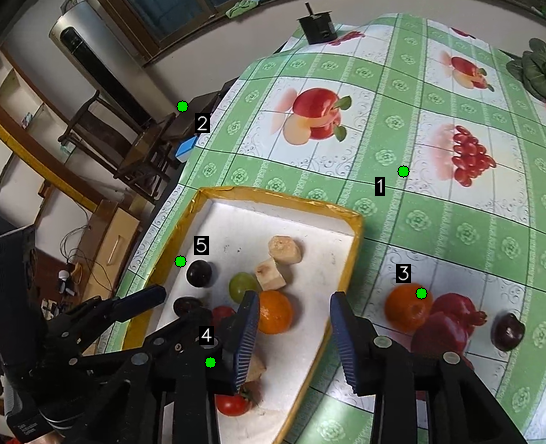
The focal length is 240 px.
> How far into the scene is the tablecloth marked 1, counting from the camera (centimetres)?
21.1 centimeters
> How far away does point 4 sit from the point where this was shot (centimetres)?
6.8 centimeters
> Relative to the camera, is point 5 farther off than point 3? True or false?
true
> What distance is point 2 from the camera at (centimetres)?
178.2 centimeters
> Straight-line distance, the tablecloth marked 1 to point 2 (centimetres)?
205.0 centimeters
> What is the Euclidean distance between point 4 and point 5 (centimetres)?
20.9 centimeters
